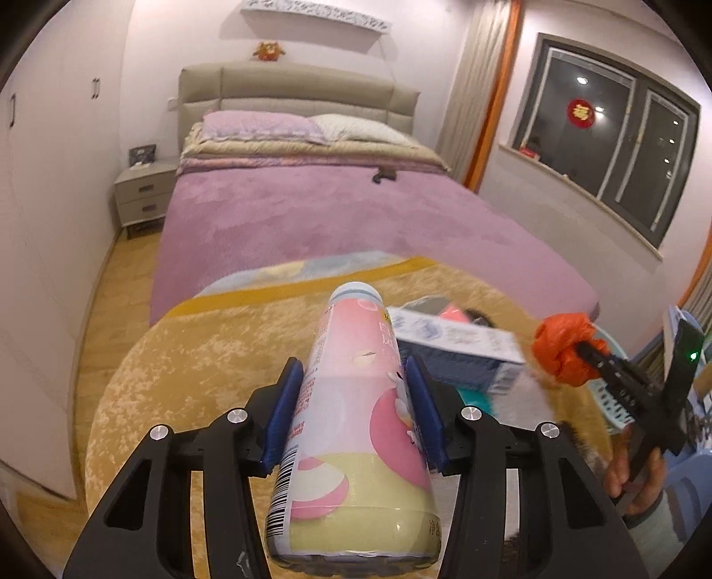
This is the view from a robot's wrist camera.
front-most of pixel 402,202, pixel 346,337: Pixel 346,337.
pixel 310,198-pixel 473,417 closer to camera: Pixel 473,417.
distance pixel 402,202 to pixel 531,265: 62.1 centimeters.
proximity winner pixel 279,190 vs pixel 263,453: Pixel 263,453.
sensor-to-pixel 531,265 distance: 97.0 centimeters.
